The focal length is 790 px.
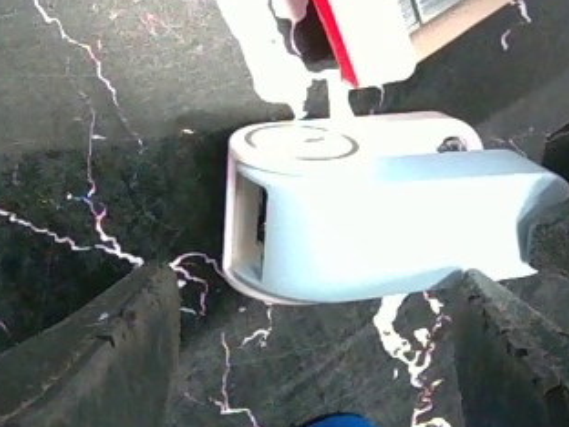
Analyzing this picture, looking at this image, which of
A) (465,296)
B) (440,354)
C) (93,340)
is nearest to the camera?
(93,340)

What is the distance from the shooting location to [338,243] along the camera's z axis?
0.135 m

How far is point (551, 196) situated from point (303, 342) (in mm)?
67

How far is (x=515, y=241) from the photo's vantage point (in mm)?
144

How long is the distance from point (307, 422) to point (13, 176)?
0.095m

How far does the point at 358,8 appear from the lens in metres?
0.141

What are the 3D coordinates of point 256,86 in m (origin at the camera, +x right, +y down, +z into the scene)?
(-0.005, -0.024, 0.151)

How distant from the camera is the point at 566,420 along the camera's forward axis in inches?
3.10

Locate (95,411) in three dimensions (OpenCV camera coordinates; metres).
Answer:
(-0.023, 0.024, 0.098)

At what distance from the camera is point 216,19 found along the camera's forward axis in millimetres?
142

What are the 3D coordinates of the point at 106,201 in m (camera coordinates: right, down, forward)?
(-0.032, -0.002, 0.145)

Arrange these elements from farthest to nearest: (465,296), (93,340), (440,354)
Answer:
(440,354)
(465,296)
(93,340)

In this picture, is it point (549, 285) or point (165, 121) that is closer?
point (165, 121)

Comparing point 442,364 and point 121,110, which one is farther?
point 442,364

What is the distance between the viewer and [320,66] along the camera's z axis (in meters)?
0.157

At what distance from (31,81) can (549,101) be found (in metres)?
0.125

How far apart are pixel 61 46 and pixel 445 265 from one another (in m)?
0.076

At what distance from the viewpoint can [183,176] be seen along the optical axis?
15.1 centimetres

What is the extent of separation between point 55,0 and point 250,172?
42 millimetres

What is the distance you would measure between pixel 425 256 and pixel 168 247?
5.0 cm

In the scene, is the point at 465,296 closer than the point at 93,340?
No

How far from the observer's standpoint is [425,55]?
15.3 cm

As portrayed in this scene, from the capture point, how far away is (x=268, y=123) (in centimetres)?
15.4
